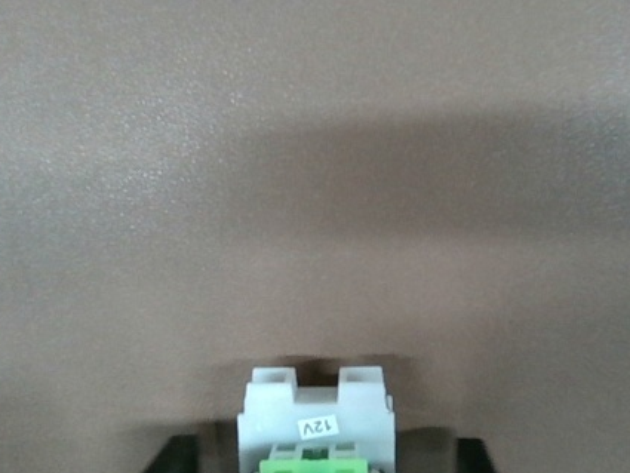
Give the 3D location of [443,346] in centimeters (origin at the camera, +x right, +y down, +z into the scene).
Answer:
(3.4, 2.9, 14.9)

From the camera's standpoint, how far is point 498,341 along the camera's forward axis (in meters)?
0.148

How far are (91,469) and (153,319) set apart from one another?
47mm

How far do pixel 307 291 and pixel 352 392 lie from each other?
2.9 centimetres

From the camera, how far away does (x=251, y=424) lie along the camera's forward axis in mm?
134

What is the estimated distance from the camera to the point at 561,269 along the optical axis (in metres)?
0.144

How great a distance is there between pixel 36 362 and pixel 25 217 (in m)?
0.038

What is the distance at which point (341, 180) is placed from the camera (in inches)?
5.69

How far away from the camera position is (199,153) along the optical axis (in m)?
0.146

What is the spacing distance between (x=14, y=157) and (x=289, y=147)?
6.8cm

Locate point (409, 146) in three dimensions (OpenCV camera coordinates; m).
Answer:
(0.024, -0.022, 0.142)

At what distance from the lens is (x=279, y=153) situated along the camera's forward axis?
14.5 centimetres

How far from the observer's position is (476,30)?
0.138m

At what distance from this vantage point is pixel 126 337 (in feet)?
0.503

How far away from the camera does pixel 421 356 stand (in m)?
0.150

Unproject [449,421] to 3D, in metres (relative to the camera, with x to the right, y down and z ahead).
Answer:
(0.037, 0.050, 0.152)

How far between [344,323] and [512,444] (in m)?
0.057

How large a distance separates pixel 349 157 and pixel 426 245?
29 mm
